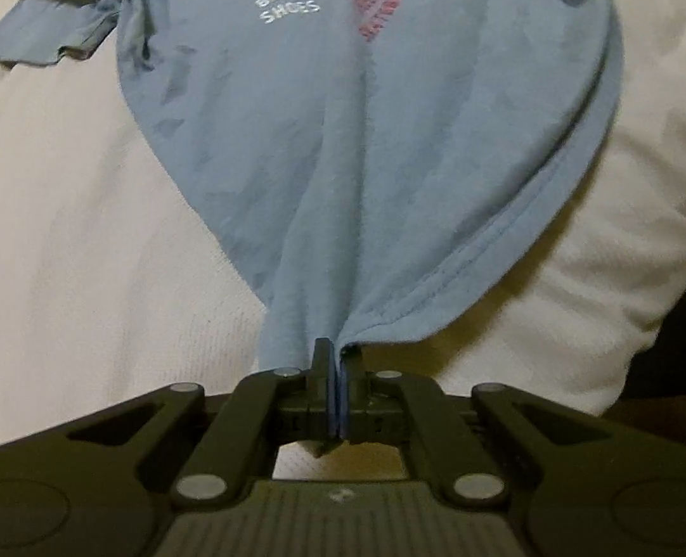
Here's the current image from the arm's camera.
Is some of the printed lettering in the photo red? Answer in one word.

Yes

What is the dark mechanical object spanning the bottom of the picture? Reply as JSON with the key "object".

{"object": "robot gripper"}

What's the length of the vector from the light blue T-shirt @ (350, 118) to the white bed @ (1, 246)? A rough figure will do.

approx. 21 cm

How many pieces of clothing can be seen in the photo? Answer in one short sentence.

There is one piece of clothing.

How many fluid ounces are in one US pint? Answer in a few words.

16 fluid ounces

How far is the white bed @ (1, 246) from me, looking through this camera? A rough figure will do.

approx. 23 cm

